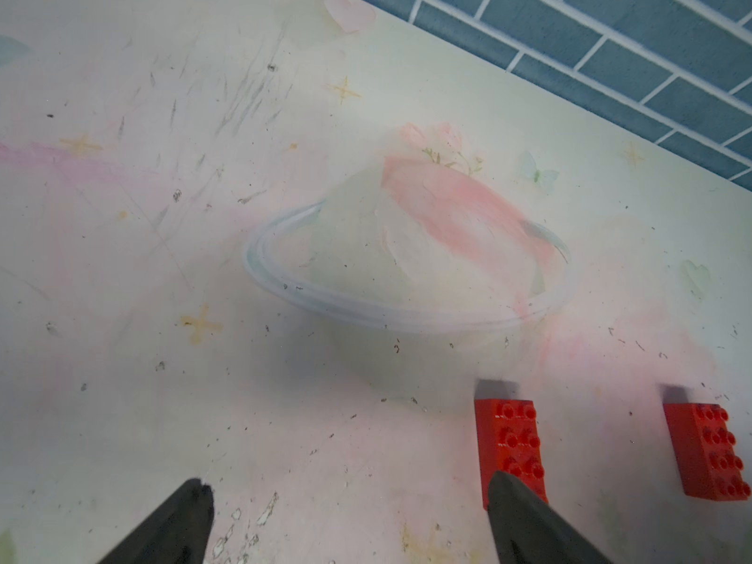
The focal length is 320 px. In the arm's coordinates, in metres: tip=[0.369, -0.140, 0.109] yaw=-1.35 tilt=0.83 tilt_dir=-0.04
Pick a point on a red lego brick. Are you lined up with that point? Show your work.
Red lego brick: pixel (711, 466)
Going straight down, the gripper lands at: (303, 450)
Offset right in the picture ≈ 0.293 m
Offset up in the picture ≈ -0.015 m
Picture right, in the arm's axes = (cos(yaw), sin(yaw)) = (cos(-1.35), sin(-1.35)) = (0.219, -0.976)
Picture up, in the arm's axes = (-sin(yaw), cos(yaw)) = (0.976, 0.219)
Move = offset right × picture right + offset up × picture up = 0.293 × (0.219, -0.976) + (-0.015) × (0.976, 0.219) = (0.050, -0.289) m
Goal = tip + move = (0.369, -0.140) + (0.050, -0.289) = (0.419, -0.429) m
Distance to move = √(0.050² + (-0.289)²) = 0.293 m
Lined up (within 0.02 m)? 0.293 ≥ 0.02, so no
